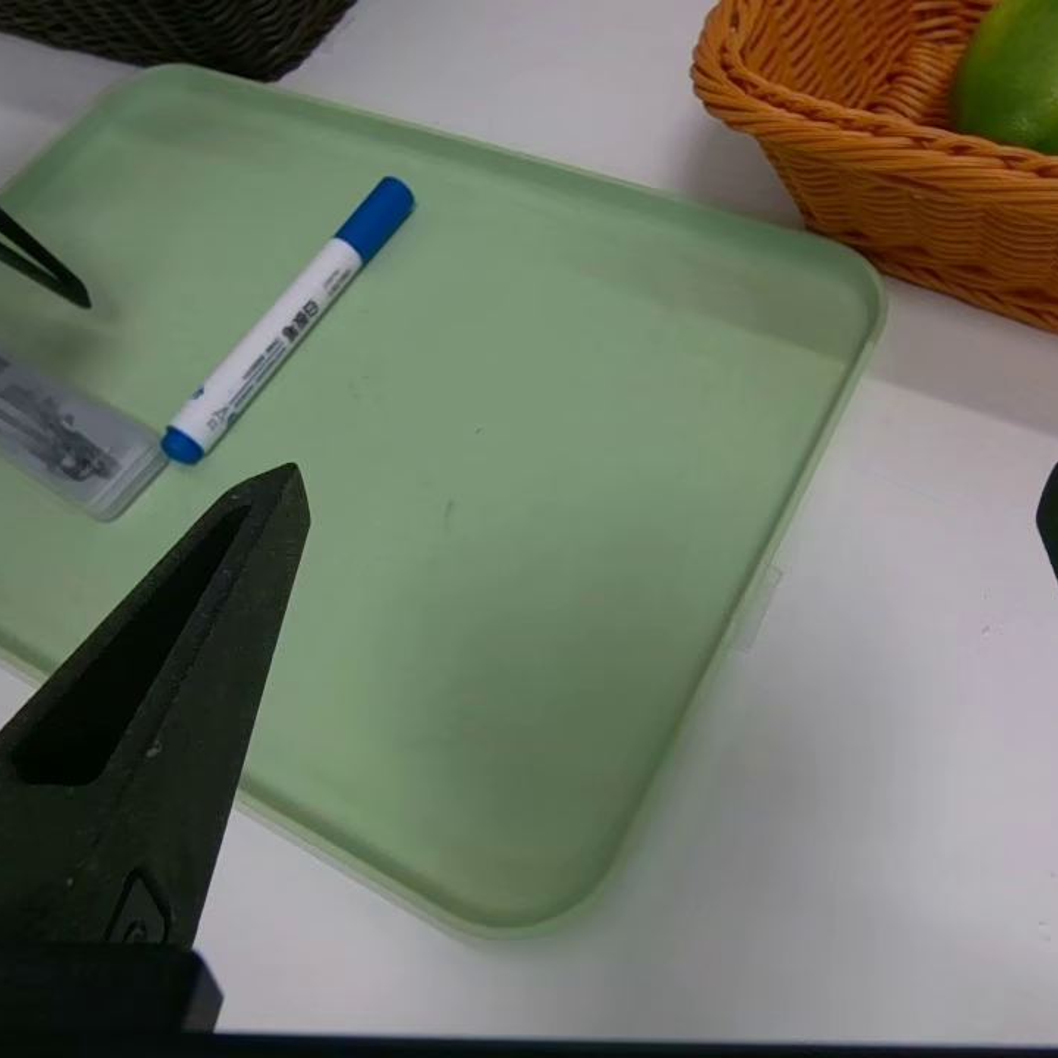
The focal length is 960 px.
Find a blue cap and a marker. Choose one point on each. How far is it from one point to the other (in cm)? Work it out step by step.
Blue cap: at (368, 229), depth ~ 38.0 cm
Marker: at (269, 340), depth ~ 35.7 cm
Offset in the image plane ~ 5.8 cm
Depth offset = 38.0 - 35.7 = 2.3 cm
Total distance = sqrt(offset in the image plane**2 + depth offset**2) = sqrt(5.8**2 + 2.3**2) = 6.2 cm
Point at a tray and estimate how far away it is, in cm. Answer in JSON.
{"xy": [551, 406], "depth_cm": 34.4}
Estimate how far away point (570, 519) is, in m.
0.32
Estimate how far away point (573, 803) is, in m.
0.28
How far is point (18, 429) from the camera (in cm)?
35.3
